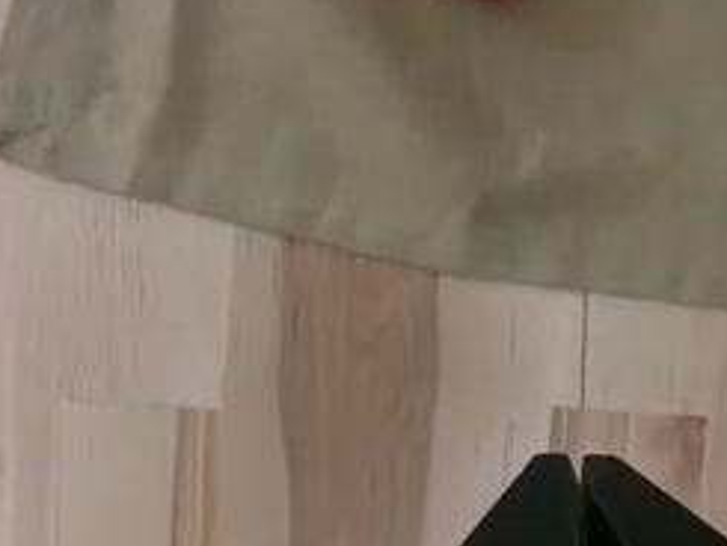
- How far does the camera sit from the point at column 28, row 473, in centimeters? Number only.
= 26.4
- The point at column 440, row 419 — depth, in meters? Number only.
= 0.258
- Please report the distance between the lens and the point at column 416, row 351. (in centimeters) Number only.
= 25.8
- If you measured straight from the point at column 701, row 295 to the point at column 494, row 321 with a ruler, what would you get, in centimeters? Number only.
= 5.7
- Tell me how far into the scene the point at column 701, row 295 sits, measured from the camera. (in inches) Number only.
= 10.0
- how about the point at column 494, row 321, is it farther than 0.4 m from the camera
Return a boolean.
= False
